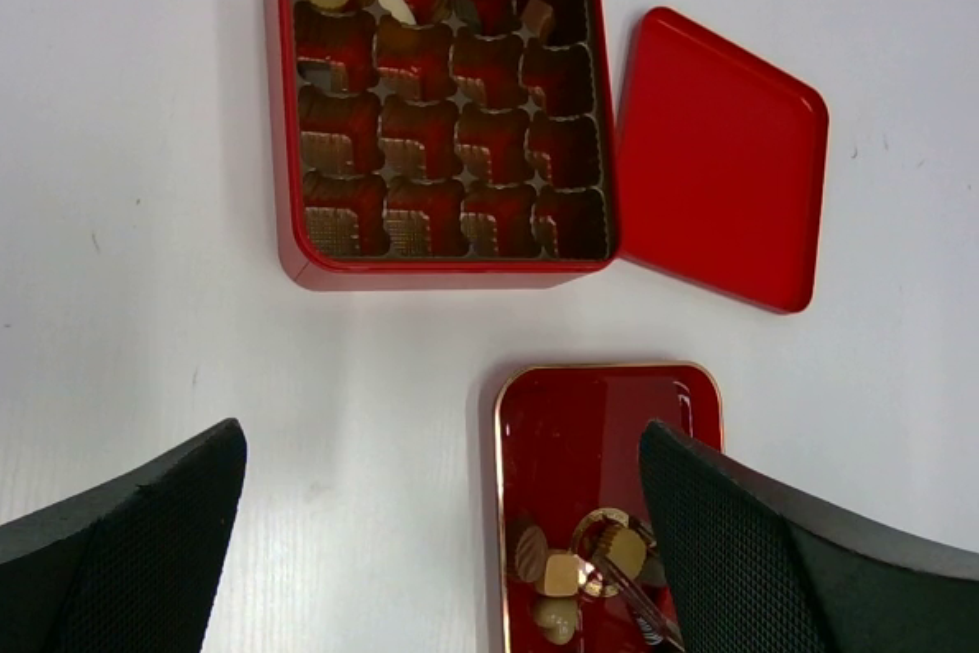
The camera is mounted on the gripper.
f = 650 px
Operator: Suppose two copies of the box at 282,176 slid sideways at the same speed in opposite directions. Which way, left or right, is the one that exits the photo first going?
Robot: Left.
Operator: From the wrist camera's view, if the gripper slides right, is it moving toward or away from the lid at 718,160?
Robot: Toward.
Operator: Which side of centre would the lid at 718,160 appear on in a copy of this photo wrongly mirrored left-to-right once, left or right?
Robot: Left.
